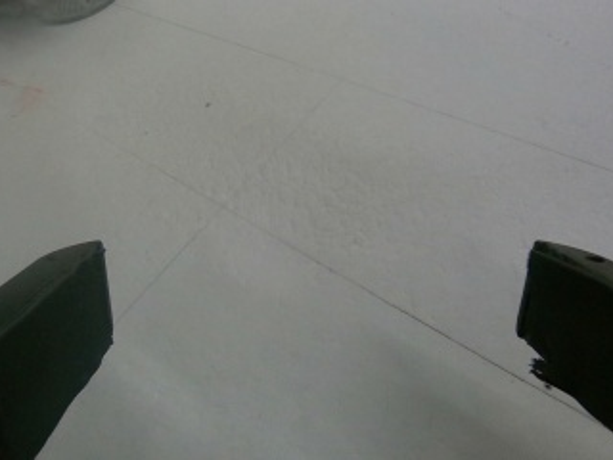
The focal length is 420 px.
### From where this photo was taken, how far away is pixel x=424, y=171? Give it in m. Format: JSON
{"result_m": 0.178}

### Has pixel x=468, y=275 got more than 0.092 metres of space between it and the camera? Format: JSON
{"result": true}

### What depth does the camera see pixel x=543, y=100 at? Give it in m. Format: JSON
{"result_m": 0.195}

